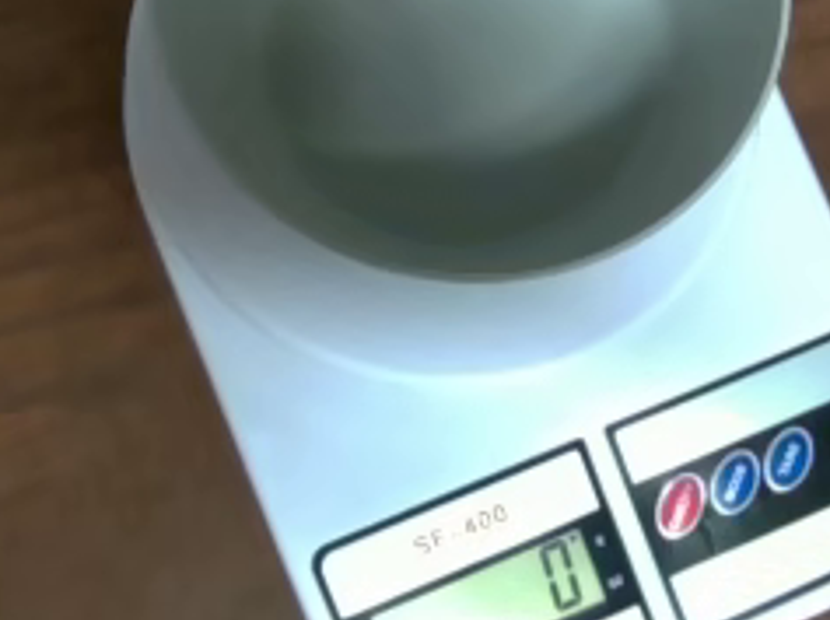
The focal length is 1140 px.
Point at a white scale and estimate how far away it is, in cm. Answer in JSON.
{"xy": [590, 457], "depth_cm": 26.5}
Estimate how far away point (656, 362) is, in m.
0.27
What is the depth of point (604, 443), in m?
0.27
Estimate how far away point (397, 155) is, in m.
0.25
